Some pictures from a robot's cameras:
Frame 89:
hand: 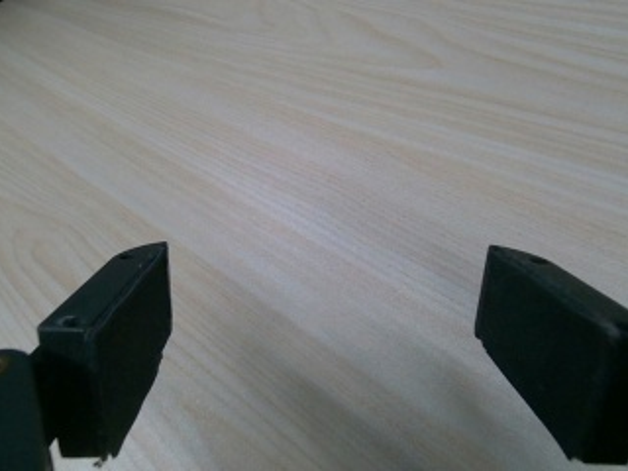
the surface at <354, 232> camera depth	15.1 centimeters
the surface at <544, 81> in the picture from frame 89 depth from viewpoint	17.7 centimeters
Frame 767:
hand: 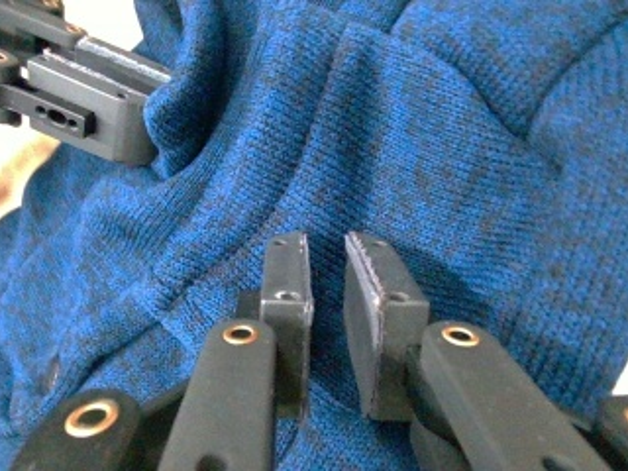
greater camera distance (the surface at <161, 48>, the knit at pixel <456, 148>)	the surface at <161, 48>
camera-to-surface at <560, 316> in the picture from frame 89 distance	7.3 centimeters
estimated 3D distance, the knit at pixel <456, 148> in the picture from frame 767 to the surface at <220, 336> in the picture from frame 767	7.0 centimeters
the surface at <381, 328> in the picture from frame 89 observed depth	13.1 centimeters
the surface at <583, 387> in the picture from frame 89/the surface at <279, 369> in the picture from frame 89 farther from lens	the surface at <279, 369> in the picture from frame 89
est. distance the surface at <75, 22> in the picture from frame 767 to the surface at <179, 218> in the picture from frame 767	19.3 centimeters
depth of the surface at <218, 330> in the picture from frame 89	13.8 centimeters
